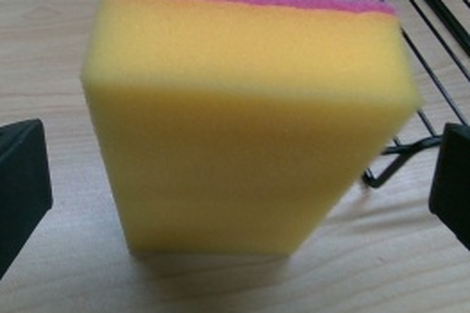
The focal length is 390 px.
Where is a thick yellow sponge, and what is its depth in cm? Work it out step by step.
Location: (251, 92)
Edge pixels: (91, 113), (398, 128)
Span in the image = √((398 − 91)² + (128 − 113)²) = 307 px
Actual span ≈ 6.6 cm
Distance = focal length × actual span / span in the image = 390 × 6.6 / 307 = 8.4 cm
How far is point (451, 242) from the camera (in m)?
0.17
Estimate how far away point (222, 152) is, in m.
0.09
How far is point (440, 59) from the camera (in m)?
0.24
